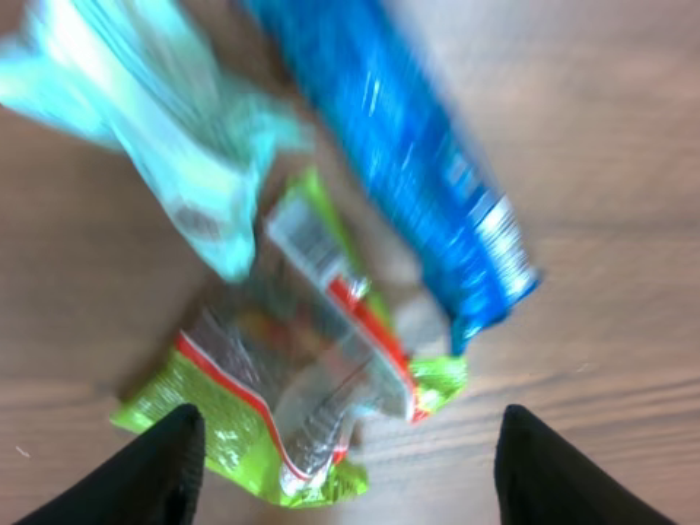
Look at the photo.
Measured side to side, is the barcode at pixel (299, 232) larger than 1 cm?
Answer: Yes.
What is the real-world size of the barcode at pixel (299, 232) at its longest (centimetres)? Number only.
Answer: 4.0
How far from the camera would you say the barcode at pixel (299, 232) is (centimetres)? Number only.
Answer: 20.6
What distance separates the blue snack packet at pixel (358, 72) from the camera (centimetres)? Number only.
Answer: 16.9
